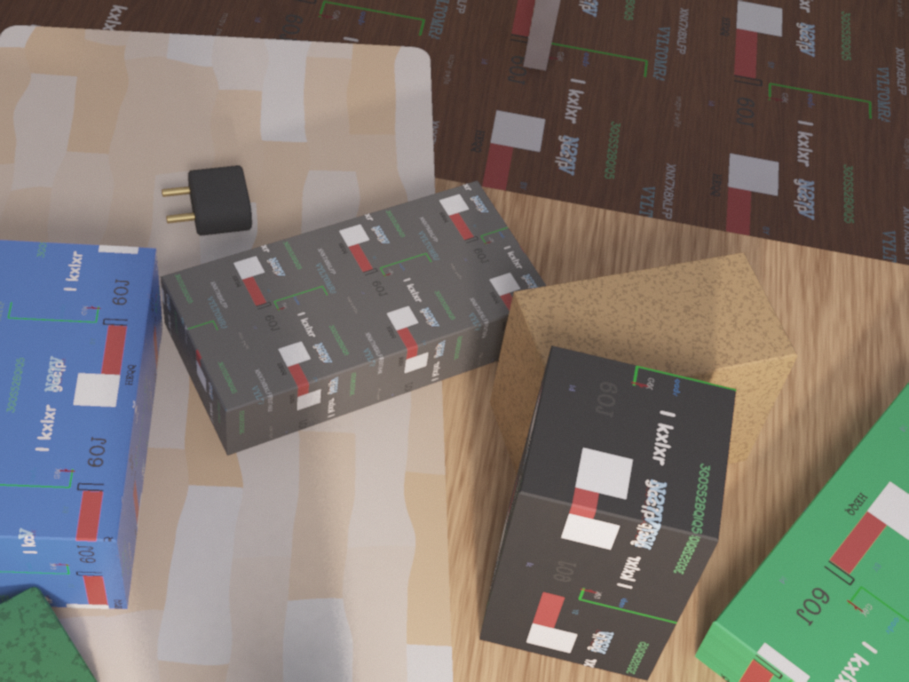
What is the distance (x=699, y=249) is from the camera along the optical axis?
2.707 feet

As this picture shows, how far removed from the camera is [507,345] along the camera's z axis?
27.60 inches

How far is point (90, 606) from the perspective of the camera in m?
0.66

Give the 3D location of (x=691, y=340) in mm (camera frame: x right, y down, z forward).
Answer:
(107, 0, 669)

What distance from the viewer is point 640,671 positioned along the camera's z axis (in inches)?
25.98

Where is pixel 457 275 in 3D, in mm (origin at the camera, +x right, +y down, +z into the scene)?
(2, -33, 744)

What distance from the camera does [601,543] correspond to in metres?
0.58

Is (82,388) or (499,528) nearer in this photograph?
(82,388)

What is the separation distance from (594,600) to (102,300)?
26.2cm

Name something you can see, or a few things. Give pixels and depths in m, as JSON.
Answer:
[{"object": "box", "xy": [346, 313], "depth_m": 0.722}]

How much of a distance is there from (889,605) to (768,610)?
57 millimetres

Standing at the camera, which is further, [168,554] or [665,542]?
[168,554]

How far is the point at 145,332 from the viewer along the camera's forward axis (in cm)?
67.4

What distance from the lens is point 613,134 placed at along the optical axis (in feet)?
6.57

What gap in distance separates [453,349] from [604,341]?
97mm

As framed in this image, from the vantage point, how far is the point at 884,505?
2.270 feet

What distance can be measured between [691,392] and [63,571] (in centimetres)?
27.5

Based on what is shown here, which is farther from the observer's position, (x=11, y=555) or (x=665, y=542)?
(x=11, y=555)
